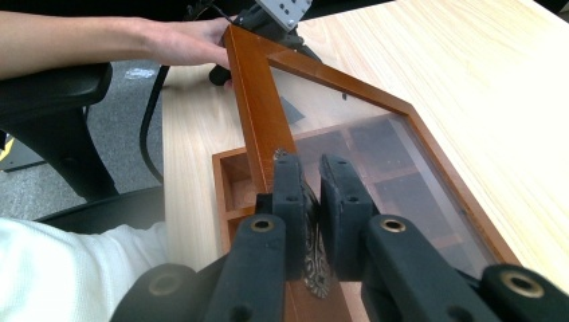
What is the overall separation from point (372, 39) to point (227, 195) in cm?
33.6

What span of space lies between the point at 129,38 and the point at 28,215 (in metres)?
1.09

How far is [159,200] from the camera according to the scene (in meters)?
0.47

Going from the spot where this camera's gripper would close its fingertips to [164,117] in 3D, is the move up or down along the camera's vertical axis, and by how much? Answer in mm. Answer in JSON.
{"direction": "up", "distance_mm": 63}

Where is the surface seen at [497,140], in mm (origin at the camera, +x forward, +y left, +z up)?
(325, -240, 23)

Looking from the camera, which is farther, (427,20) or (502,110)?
(427,20)

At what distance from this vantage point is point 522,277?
0.06m

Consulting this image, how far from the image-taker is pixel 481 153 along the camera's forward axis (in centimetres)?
31.7

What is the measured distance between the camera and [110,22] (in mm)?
320

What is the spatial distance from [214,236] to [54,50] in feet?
0.90

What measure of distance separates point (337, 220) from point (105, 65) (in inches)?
15.20

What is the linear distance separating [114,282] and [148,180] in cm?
85.3

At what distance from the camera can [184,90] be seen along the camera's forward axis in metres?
0.41

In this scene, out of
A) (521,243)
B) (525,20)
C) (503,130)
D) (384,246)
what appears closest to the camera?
(384,246)

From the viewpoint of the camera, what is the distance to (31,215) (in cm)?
104.3

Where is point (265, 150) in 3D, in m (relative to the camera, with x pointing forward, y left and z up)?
(0.147, 0.010, 0.005)

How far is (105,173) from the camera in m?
0.49

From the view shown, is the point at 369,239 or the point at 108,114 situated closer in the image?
the point at 369,239

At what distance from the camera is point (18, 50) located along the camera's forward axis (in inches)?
12.27

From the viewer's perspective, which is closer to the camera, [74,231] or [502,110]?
[502,110]

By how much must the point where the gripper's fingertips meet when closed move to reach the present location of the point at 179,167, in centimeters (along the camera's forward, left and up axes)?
(22.5, 13.0, -0.1)

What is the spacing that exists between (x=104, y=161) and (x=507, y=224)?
1.30 meters

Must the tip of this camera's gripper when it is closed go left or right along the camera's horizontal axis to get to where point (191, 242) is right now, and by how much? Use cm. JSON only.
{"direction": "left", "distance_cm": 10.0}

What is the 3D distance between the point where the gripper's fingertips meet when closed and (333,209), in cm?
3.2

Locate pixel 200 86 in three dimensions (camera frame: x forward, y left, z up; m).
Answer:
(0.410, 0.117, 0.105)

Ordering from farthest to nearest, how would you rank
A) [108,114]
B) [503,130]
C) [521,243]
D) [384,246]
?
[108,114] > [503,130] > [521,243] > [384,246]

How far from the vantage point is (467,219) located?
24.3 cm
